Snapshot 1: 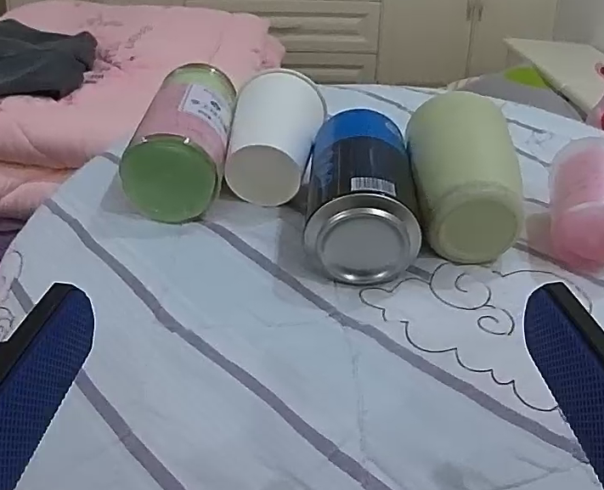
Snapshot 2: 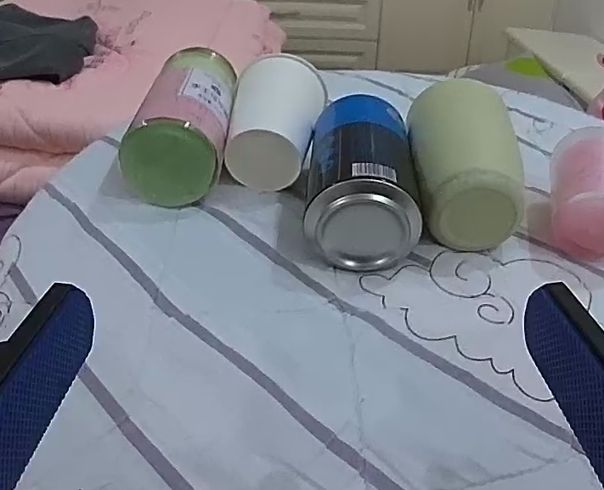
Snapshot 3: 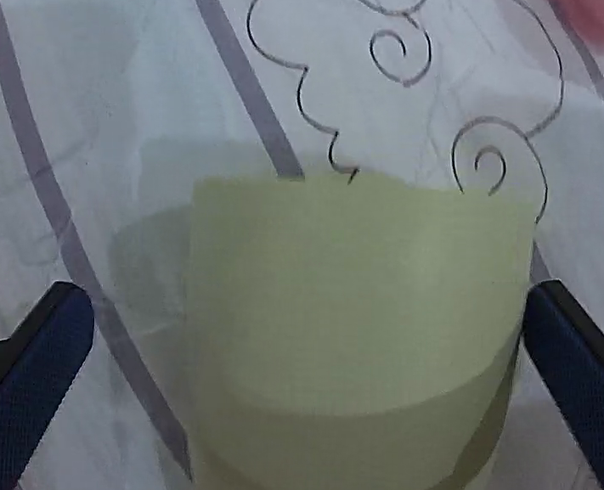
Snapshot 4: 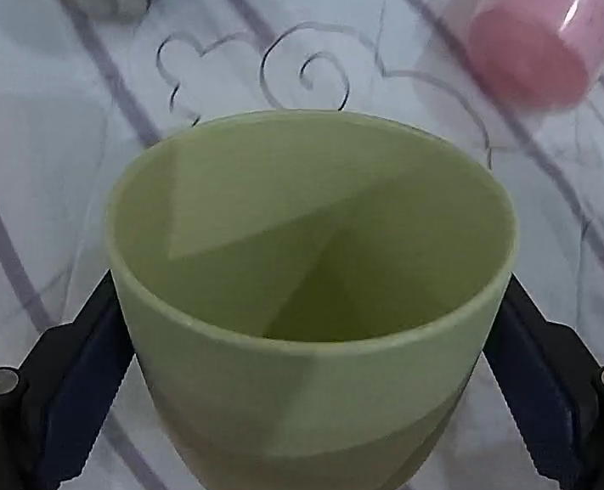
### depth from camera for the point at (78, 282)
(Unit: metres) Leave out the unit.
0.171

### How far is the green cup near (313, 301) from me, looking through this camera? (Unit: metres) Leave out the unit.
0.140

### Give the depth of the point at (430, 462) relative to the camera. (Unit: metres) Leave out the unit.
0.179

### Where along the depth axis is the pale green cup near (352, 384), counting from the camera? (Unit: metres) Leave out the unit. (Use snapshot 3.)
0.093

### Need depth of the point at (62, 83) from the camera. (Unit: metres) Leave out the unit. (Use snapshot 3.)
0.141

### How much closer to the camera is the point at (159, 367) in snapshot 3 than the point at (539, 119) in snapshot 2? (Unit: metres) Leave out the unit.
0.317

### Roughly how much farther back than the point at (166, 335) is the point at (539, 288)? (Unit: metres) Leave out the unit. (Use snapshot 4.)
0.114

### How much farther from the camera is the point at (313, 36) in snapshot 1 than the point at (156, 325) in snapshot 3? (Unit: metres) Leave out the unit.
1.810

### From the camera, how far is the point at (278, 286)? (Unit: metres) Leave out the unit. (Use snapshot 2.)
0.284

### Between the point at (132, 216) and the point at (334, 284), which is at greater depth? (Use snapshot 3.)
point at (132, 216)

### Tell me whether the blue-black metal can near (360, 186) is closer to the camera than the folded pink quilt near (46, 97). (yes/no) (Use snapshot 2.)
Yes.

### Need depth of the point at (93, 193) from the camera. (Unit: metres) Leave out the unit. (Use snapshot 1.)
0.362

